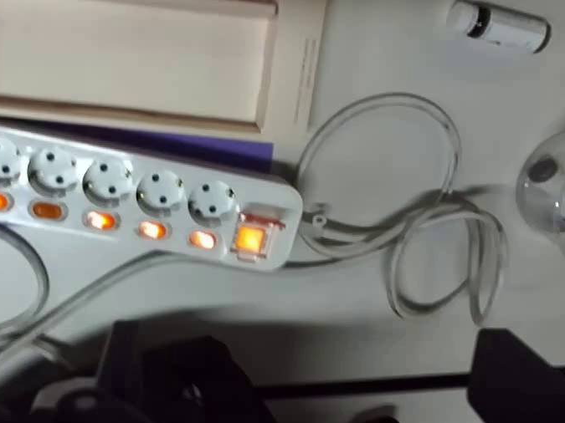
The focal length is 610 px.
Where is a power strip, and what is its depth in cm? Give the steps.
Location: (14, 176)
Opposite edges: (86, 236), (104, 146)
Size in the image = √((104 - 86)² + (236 - 146)²) = 92 px
Actual size ≈ 7.5 cm
Distance = focal length × actual size / size in the image = 610 × 7.5 / 92 = 49.7 cm
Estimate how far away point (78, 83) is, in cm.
48.0
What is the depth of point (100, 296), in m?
0.555
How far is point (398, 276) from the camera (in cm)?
57.9
